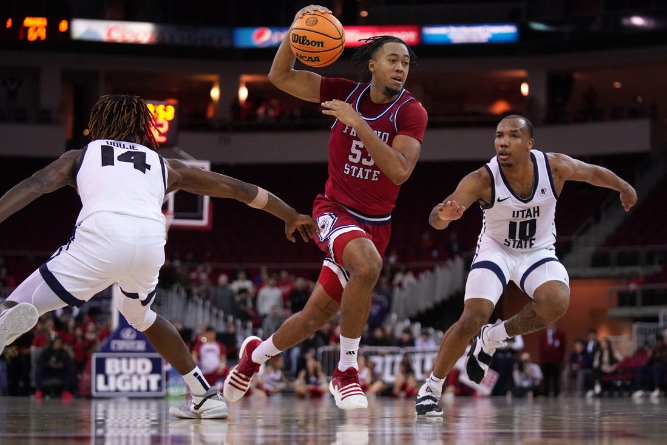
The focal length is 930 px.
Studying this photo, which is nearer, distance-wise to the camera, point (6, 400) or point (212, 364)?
point (6, 400)

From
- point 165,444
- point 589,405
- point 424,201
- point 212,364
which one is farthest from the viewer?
point 424,201

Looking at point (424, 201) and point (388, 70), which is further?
point (424, 201)

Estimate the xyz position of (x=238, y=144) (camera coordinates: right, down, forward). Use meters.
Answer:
(-3.22, -2.66, 31.75)

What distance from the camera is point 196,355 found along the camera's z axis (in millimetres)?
15602

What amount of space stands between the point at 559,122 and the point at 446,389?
1506 centimetres

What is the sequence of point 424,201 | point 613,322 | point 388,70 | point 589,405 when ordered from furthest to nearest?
point 424,201
point 613,322
point 589,405
point 388,70

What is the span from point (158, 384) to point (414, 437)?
10531 mm

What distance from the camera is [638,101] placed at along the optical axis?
114 ft

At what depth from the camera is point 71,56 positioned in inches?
1235

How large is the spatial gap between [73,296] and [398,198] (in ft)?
84.6

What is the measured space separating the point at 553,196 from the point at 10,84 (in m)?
28.1

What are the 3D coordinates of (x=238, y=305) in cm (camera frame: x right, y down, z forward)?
(-201, 174, 1964)

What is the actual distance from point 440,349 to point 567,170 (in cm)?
170

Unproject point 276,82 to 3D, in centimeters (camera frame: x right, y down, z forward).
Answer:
(-41, -100, 663)

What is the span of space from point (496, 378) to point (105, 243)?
12687 millimetres

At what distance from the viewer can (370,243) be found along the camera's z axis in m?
6.12

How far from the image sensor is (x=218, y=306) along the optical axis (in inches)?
768

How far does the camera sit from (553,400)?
13.1m

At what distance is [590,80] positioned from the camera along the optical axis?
33219 mm

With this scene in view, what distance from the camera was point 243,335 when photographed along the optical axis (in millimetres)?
18141

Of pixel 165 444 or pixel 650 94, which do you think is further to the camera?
pixel 650 94

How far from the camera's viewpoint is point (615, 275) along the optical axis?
24.3m
